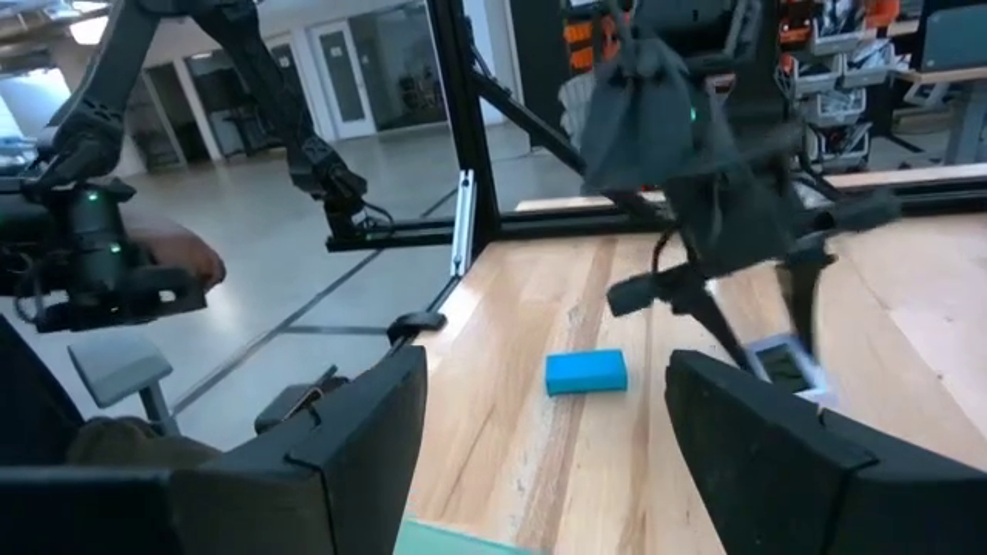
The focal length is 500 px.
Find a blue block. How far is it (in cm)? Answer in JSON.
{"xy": [580, 372], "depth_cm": 38.4}
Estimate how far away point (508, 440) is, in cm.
35.4
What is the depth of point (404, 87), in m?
4.831
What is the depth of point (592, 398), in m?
0.377
